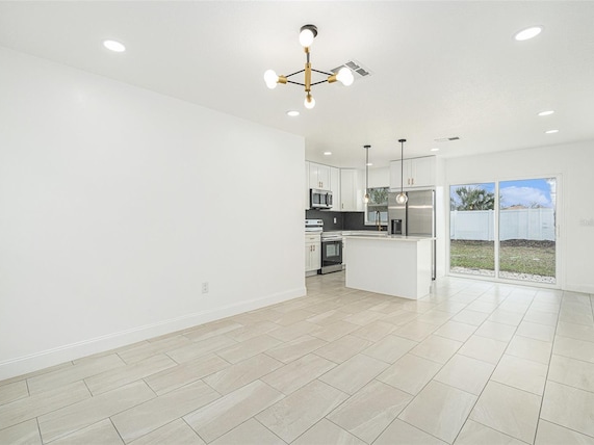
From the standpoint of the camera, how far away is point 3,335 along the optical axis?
91.1 inches

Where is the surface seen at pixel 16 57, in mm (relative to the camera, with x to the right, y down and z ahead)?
(-2315, -1358, 2366)

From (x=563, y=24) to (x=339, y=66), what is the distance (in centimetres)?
154

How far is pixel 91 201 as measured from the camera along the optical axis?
275 centimetres

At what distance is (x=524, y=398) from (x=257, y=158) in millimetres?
3714

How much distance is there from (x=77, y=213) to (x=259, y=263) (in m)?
2.30

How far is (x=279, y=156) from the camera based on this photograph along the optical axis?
181 inches

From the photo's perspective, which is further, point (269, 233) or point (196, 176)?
point (269, 233)

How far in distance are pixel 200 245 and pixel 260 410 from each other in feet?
6.81

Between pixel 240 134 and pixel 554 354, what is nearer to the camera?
pixel 554 354

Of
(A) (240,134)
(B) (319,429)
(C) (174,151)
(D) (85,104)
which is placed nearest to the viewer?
(B) (319,429)

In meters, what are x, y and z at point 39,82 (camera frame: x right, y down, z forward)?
(-2.21, -1.20, 2.47)

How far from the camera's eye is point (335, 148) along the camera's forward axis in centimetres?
575

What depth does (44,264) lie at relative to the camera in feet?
8.20

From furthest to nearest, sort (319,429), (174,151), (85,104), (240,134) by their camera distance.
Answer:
(240,134) → (174,151) → (85,104) → (319,429)

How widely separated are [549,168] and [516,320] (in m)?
3.35

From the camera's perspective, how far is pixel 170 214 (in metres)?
3.31

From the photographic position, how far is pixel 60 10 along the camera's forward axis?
1.91 m

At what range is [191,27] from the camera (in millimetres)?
2112

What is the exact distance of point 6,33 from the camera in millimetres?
2144

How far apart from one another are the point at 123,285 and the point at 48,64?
2.10 m

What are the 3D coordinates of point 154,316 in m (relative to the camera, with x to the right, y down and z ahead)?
(-1.56, 1.03, 3.20)
